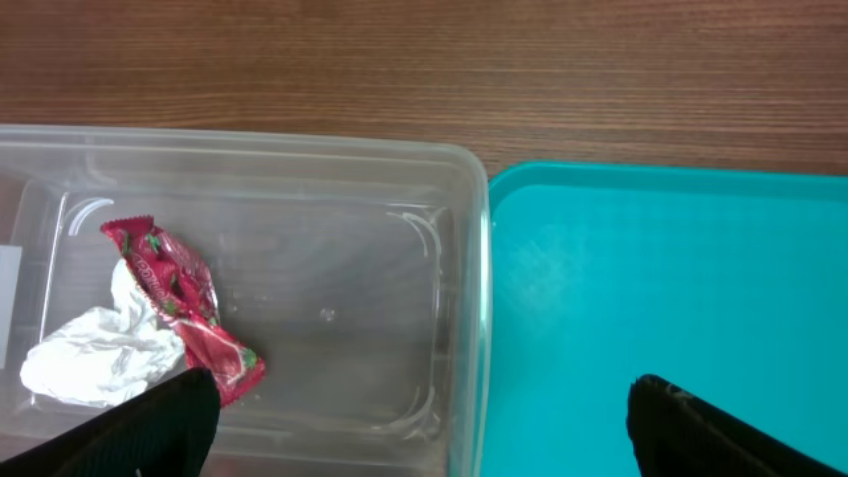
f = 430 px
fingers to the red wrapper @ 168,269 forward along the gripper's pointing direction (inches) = 6.4
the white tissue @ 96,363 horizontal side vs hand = left
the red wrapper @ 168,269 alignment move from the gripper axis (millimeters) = 162 to the left, 63 down
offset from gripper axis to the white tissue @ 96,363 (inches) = 7.6 to the left, 4.0 down
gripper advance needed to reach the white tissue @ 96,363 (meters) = 0.121
